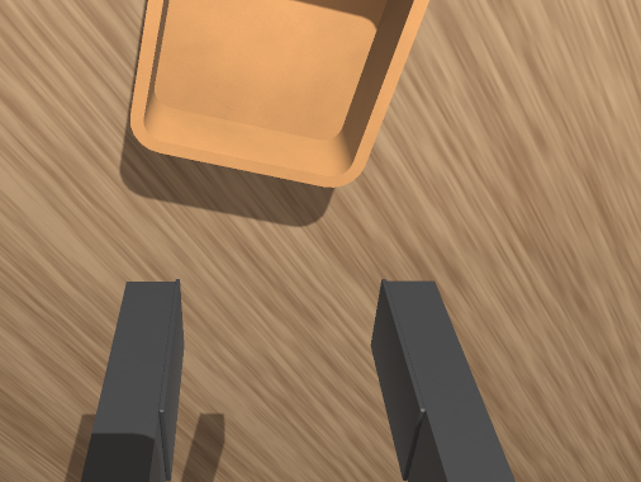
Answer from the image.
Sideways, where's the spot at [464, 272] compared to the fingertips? right by 125 mm
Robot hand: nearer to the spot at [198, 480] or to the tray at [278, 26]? the tray
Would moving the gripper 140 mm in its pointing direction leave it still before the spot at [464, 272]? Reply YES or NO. YES
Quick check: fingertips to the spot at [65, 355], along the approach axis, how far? around 171 mm
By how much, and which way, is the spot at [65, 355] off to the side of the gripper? left by 125 mm
